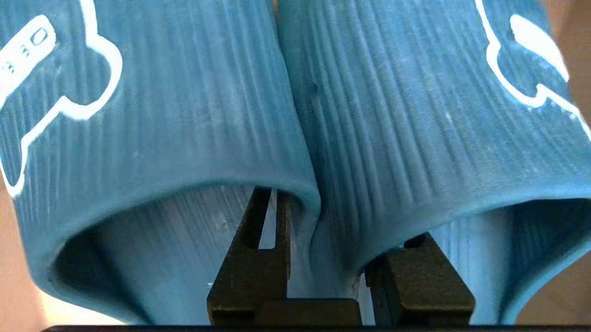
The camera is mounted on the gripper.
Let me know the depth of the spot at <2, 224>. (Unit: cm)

20.5 centimetres

